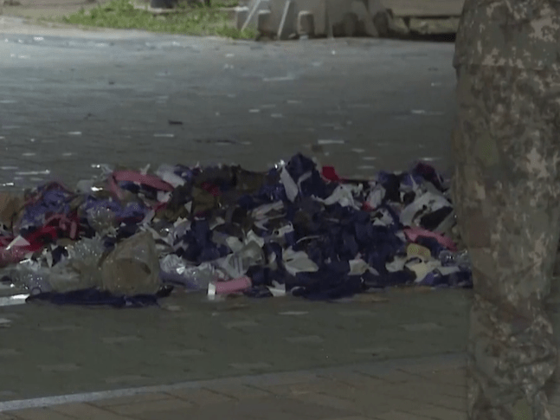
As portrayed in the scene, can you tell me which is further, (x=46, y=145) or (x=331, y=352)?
(x=46, y=145)

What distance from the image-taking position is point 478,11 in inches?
297

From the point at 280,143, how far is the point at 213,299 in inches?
365

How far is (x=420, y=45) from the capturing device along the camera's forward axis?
38.5 meters

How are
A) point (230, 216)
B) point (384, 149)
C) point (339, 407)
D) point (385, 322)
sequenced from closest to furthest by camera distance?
point (339, 407) → point (385, 322) → point (230, 216) → point (384, 149)

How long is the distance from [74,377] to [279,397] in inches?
37.3

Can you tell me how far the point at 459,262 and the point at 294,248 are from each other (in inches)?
29.0

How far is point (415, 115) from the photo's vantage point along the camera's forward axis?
25.8 meters

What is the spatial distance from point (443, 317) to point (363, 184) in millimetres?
3632

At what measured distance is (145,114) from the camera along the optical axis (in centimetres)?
2606

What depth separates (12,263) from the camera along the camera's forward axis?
47.8 ft

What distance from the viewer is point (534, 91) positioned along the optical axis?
7.39 m

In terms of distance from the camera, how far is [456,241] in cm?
1436

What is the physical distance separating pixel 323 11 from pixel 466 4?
106 feet

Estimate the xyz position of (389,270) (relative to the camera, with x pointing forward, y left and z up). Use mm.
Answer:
(13801, -463, -257)

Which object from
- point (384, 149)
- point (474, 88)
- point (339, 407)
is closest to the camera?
point (474, 88)

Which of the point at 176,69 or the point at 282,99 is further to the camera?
the point at 176,69

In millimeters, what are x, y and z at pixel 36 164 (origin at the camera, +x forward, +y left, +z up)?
(20630, 1544, 286)

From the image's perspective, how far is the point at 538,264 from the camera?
756 cm

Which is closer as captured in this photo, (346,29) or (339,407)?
(339,407)

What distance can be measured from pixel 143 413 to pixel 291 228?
4529 mm

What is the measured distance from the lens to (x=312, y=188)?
50.3 feet

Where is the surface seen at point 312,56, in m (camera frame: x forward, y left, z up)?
(35.60, -0.36, 1.68)
